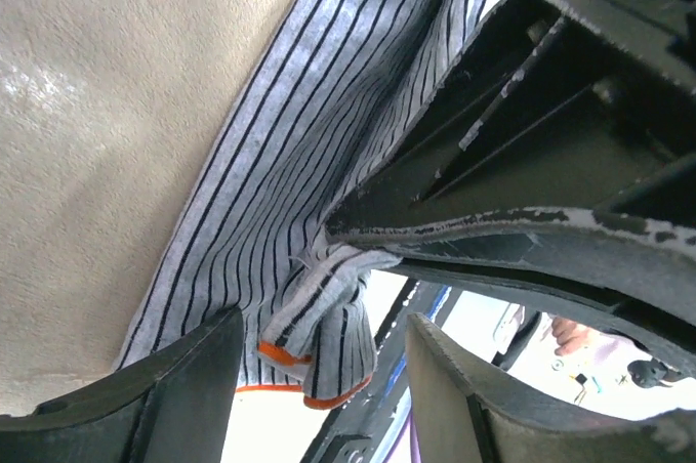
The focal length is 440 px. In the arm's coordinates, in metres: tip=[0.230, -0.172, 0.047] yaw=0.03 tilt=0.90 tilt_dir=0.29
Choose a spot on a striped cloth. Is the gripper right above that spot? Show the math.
Striped cloth: at (356, 60)
Where the gripper would land: (259, 279)
Error right in the picture: about 0.049 m
Error up in the picture: about 0.069 m
Picture right, in the arm's axes = (cos(yaw), sin(yaw)) = (cos(0.03), sin(0.03)) = (1.000, 0.030)
Picture up, in the arm's axes = (-sin(yaw), cos(yaw)) = (-0.030, 1.000)
Move = error right * picture right + error up * picture up = 0.049 * (1.000, 0.030) + 0.069 * (-0.030, 1.000) = (0.047, 0.070) m
New position = tip + move = (0.230, -0.172) + (0.047, 0.070) = (0.277, -0.102) m
Length of the move = sqrt(0.047^2 + 0.070^2) = 0.084 m
Lined up (within 0.02 m)? 0.084 >= 0.02, so no
